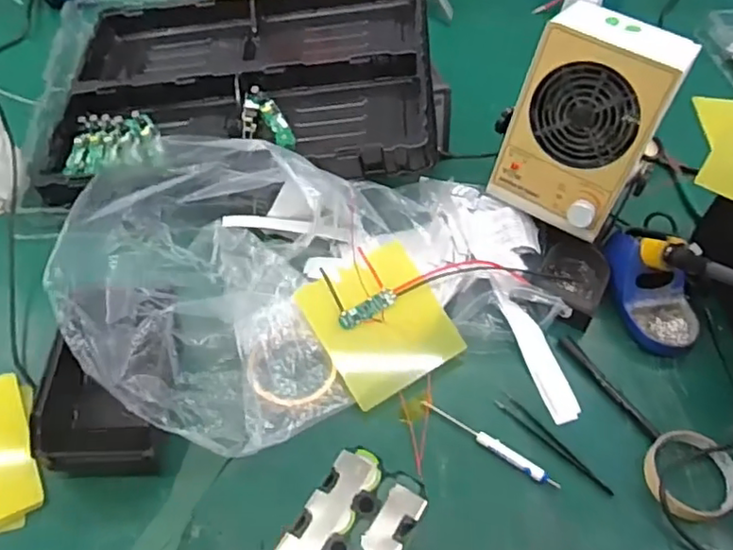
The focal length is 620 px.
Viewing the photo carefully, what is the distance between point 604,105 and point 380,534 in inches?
18.22

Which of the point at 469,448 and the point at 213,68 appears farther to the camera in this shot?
the point at 213,68

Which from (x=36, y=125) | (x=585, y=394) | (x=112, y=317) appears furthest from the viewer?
(x=36, y=125)

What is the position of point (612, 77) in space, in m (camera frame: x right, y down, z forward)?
(0.240, -0.193, 0.602)

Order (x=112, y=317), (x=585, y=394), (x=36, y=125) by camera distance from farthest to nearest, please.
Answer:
(x=36, y=125), (x=585, y=394), (x=112, y=317)

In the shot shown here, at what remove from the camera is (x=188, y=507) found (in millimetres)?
546

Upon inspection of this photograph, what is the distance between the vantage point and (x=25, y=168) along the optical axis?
0.73m

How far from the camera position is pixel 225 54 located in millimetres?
845

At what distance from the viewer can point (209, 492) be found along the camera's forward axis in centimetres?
55.5

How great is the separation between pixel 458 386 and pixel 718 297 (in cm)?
32.7

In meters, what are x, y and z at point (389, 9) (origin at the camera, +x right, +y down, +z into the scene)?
(0.031, -0.356, 0.831)

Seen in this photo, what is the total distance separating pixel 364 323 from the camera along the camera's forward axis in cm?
63.6

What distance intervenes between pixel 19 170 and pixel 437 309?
517 mm

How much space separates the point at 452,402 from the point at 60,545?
0.38m

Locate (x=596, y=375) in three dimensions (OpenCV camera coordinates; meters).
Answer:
(0.240, 0.105, 0.644)

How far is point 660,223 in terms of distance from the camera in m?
0.75

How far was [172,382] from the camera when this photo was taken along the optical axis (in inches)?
21.48

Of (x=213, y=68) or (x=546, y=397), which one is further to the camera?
(x=213, y=68)

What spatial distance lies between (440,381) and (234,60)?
1.688 feet

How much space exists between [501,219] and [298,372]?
313 millimetres

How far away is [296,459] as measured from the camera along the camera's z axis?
58.2cm

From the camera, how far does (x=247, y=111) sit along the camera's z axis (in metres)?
0.76

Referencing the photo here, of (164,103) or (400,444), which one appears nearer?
(400,444)
